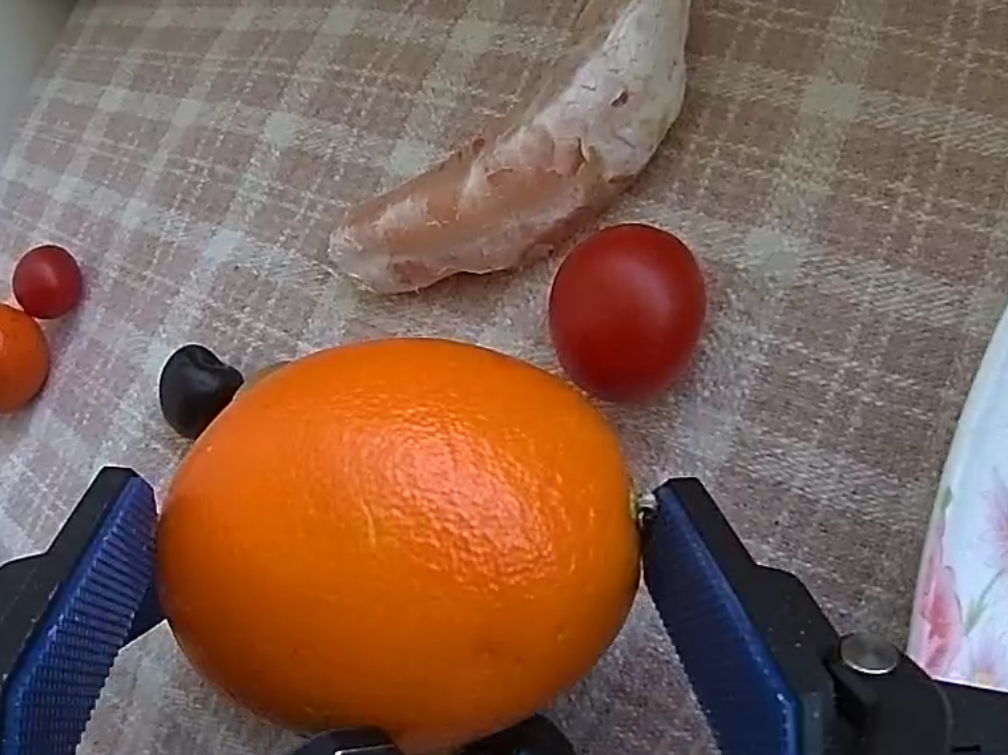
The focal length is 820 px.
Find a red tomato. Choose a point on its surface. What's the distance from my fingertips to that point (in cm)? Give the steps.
Where the fingertips would meet: at (397, 499), depth ≈ 12.9 cm
Red tomato: at (625, 301), depth ≈ 14.3 cm
Forward = object depth - fingertip depth = 14.3 - 12.9 = 1.4 cm
Right of the fingertips ≈ 4.1 cm
Down from the fingertips ≈ -3.2 cm
Distance = √(forward² + right² + down²) = √(1.4² + 4.1² + (-3.2)²) = 5.4 cm
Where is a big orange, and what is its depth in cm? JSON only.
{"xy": [396, 540], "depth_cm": 9.5}
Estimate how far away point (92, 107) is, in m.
0.309
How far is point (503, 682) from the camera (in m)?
0.095
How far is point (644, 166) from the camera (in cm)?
17.8
